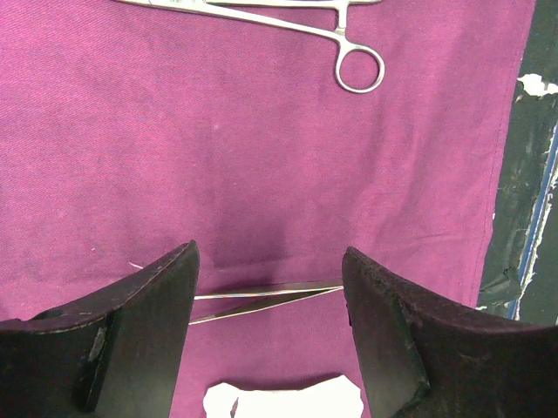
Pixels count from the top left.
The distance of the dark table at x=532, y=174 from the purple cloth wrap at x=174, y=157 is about 245 millimetres.
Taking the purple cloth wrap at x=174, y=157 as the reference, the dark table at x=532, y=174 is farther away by 69 millimetres.
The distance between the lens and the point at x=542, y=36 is 210 millimetres.
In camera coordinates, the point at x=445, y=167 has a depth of 216 millimetres.
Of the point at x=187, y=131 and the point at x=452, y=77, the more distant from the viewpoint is the point at x=452, y=77.
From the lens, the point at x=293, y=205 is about 197 millimetres away.
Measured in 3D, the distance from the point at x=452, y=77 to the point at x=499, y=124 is 49 millimetres.
